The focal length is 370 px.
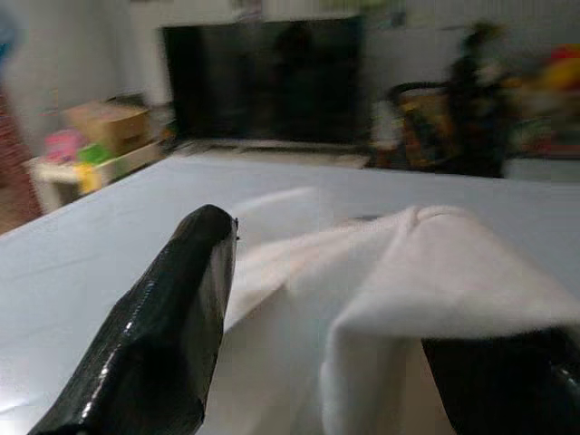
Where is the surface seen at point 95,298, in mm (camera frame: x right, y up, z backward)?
(-175, -78, -338)

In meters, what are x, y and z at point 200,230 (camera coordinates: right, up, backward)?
(-0.019, -0.004, -0.080)

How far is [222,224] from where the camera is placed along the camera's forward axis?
0.087 metres

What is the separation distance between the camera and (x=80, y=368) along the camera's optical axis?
59 mm

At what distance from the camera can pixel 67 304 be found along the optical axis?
0.331 meters

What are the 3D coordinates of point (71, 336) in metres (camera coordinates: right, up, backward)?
(-0.172, -0.098, -0.295)

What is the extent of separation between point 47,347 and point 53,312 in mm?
45

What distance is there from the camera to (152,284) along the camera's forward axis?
6.5cm

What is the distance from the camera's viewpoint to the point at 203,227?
82 mm

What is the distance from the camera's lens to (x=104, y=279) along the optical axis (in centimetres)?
36.5

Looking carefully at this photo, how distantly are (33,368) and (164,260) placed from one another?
0.894 feet

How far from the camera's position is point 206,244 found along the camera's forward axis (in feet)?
0.244

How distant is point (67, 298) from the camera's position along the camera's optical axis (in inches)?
13.36

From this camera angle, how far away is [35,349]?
0.284 m
